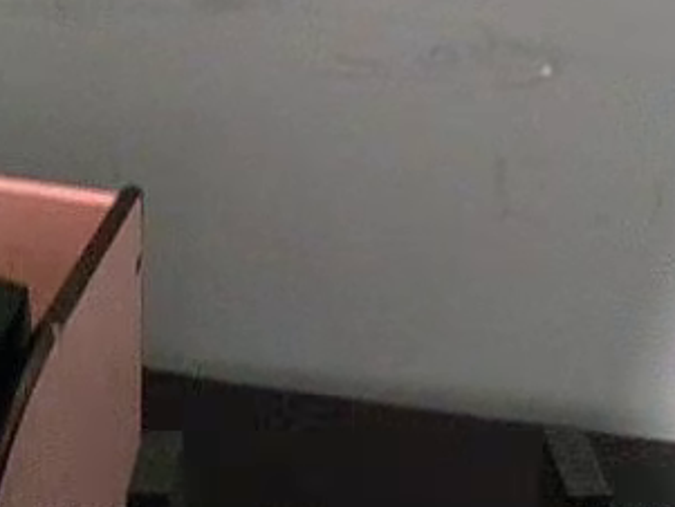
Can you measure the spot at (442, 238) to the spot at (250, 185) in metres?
approximately 0.081m
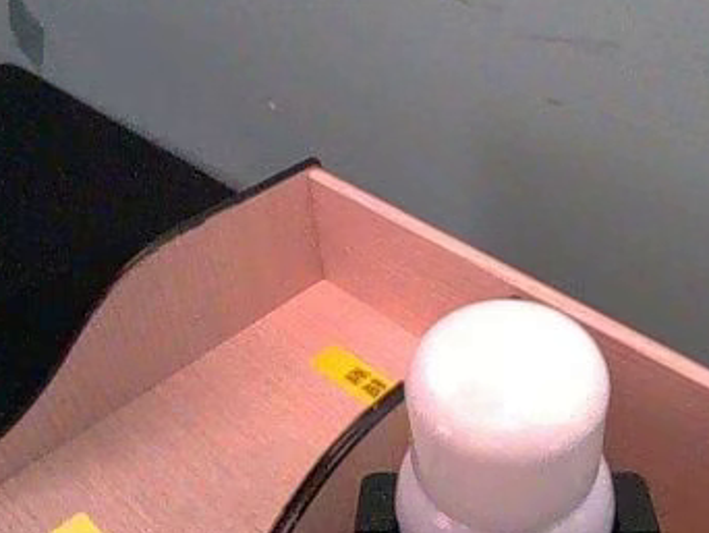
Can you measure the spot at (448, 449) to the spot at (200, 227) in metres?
approximately 0.191m
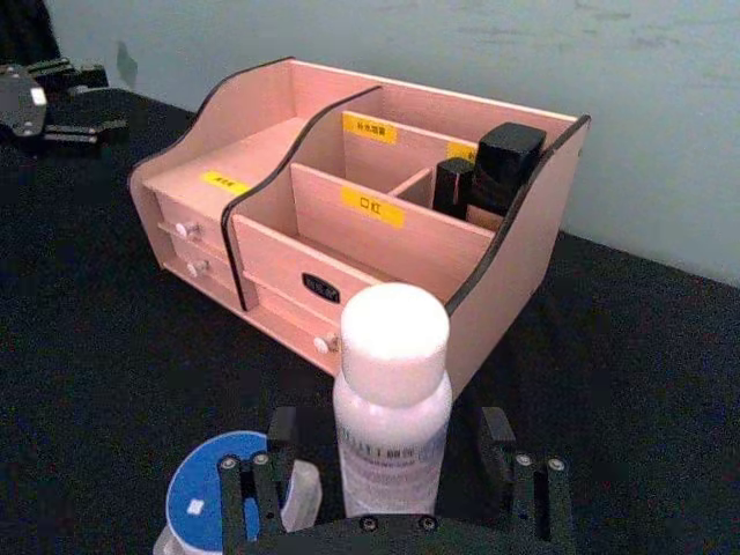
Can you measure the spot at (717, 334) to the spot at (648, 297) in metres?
approximately 0.051m
